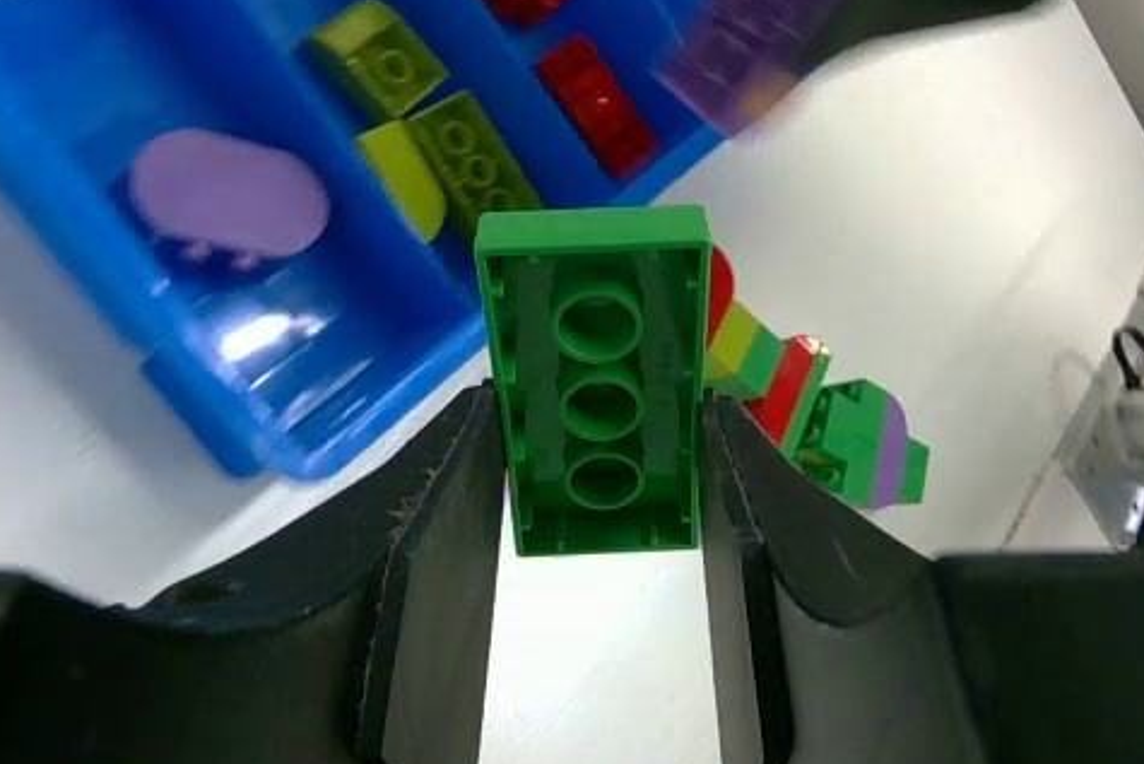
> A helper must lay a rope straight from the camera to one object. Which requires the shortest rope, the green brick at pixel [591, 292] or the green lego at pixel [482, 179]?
the green brick
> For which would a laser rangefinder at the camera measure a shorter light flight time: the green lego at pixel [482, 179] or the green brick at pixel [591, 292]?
the green brick
